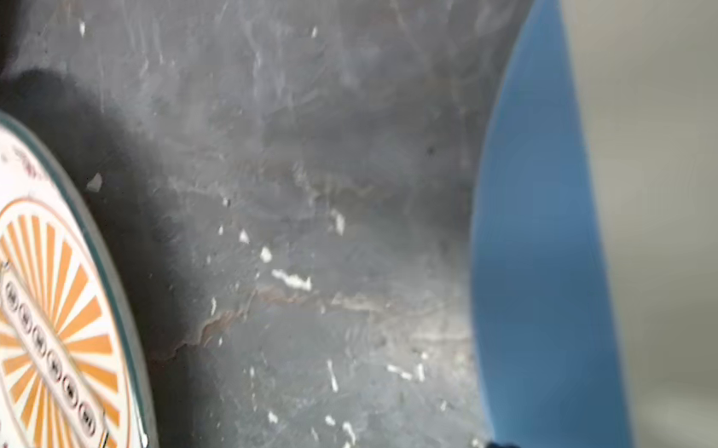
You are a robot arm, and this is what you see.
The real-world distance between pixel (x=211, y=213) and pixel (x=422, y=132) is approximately 7 cm.
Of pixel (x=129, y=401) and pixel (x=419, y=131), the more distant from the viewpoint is pixel (x=129, y=401).
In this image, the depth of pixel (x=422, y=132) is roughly 12 cm.
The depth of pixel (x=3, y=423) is 27 cm.
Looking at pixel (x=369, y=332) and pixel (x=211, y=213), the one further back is pixel (x=211, y=213).
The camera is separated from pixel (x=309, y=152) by 14 cm.
